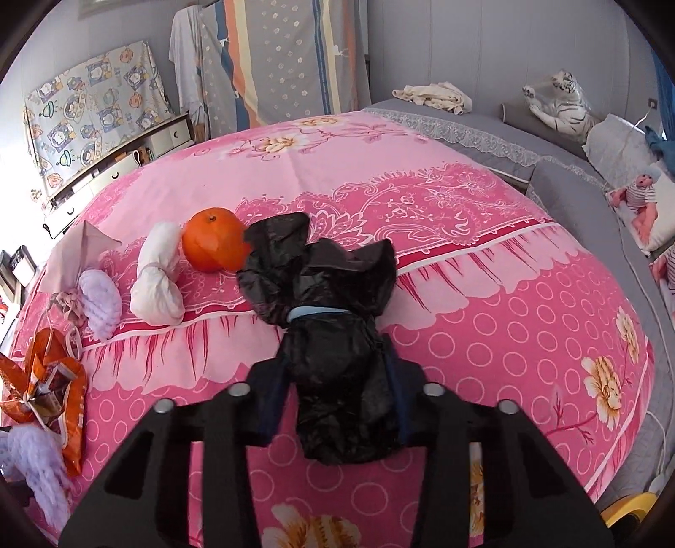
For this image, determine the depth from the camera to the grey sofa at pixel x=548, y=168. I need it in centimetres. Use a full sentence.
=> From where the picture was taken, the grey sofa at pixel x=548, y=168 is about 73.8cm away.
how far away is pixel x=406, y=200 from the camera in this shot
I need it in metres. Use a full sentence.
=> Pixel x=406, y=200 lies at roughly 0.223m from the camera.
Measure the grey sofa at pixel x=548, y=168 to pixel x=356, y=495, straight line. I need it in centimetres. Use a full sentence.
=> As the crow flies, the grey sofa at pixel x=548, y=168 to pixel x=356, y=495 is 120.9cm.
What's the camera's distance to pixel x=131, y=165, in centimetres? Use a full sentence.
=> Relative to the camera, pixel x=131, y=165 sits at a depth of 175.7cm.
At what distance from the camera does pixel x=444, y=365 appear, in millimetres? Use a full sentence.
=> Looking through the camera, pixel x=444, y=365 is about 110mm away.
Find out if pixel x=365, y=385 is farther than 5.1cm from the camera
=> yes
